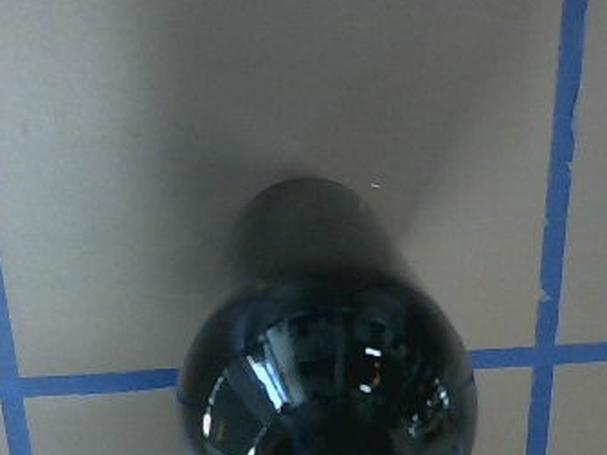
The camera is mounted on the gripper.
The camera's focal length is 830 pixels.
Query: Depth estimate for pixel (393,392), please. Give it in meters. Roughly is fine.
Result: Close to 0.17 meters.
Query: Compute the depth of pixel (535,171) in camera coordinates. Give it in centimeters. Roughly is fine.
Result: Approximately 35 centimeters.
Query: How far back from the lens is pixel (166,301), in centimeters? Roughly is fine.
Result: Around 36 centimeters.
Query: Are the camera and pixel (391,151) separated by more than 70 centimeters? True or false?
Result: False
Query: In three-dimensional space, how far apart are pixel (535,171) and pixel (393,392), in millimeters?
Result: The distance is about 198 millimeters.
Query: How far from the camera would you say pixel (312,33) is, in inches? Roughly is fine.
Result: Around 13 inches.
